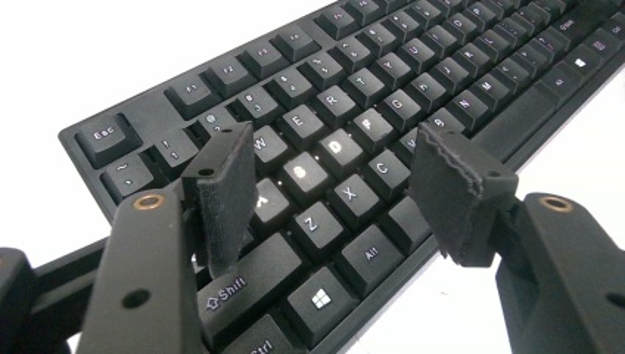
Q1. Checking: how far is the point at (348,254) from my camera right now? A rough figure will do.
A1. ~4 inches

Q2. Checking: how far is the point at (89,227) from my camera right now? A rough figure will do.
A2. ~5 inches

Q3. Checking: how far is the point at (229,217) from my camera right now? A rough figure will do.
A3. ~3 inches

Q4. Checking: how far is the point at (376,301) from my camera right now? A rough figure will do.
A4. ~4 inches

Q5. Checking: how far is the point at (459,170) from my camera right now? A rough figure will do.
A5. ~3 inches

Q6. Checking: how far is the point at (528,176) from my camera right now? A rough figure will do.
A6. ~6 inches

